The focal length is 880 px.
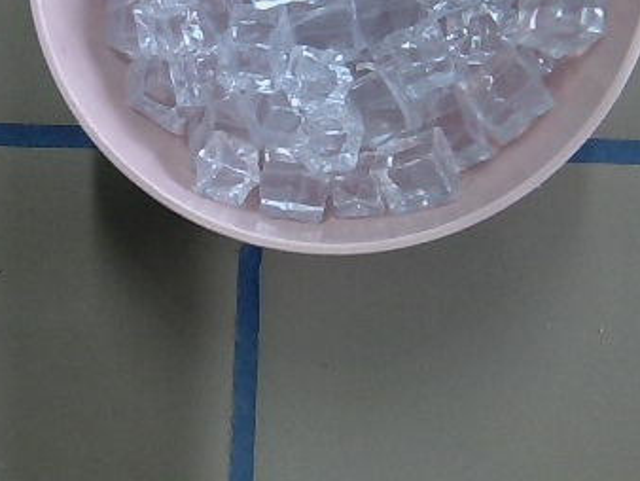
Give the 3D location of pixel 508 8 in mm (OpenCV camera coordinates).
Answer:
(66, -82, 318)

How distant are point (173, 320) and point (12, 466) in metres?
0.095

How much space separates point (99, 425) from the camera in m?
0.371

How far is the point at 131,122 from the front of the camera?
12.45 inches

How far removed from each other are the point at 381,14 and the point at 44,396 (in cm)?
21.3

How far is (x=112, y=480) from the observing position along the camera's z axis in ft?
1.216

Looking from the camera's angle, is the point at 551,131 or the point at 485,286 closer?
the point at 551,131

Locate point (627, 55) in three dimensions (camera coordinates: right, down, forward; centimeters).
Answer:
(9.5, -5.7, 28.4)

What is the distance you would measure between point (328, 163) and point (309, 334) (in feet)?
0.289

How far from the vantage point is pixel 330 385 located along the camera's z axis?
1.229 ft

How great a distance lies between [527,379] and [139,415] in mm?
164

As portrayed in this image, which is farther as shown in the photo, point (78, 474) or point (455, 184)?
point (78, 474)

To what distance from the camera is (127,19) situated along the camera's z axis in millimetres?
321

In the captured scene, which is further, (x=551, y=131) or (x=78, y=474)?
(x=78, y=474)

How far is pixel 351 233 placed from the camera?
0.976 ft

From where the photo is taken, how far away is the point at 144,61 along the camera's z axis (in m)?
0.322

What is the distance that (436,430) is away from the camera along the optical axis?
0.375 meters

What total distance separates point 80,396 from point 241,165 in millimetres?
132

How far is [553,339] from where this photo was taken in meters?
0.378

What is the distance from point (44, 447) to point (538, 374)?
0.212 meters

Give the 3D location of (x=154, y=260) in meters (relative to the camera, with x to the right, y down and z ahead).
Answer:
(-0.072, 0.009, 0.374)
